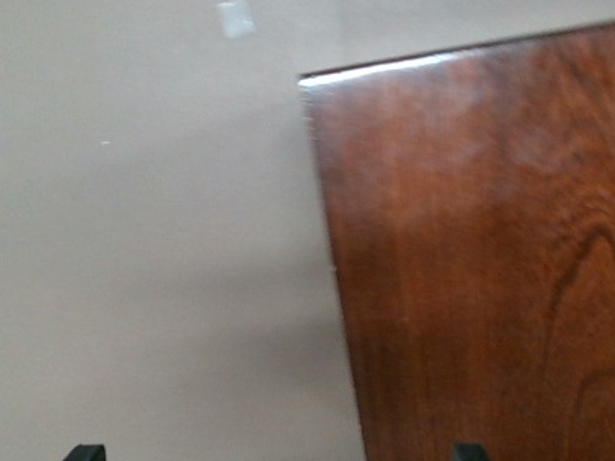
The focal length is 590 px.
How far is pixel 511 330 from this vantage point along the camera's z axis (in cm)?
35.0

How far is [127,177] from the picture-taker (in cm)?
55.7

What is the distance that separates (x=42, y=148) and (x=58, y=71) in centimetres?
7.3

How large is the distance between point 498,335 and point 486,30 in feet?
0.968

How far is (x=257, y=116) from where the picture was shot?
1.774 ft

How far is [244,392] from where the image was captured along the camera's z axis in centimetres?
59.4

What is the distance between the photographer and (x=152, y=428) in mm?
607

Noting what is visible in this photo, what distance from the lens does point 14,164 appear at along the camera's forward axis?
56.0 centimetres

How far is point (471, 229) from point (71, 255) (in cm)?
40.3

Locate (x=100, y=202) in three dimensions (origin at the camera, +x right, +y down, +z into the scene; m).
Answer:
(-0.199, -0.027, 0.563)

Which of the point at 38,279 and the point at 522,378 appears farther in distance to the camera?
the point at 38,279

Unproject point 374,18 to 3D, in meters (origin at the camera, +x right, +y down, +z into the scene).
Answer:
(0.060, -0.188, 0.519)

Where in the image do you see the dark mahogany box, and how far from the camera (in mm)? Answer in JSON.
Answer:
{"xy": [552, 276], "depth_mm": 343}

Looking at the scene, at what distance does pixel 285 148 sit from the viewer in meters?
0.545

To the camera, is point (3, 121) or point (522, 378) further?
point (3, 121)

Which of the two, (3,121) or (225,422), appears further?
(225,422)

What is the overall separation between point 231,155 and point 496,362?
0.309 metres

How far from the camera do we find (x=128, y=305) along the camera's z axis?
582mm
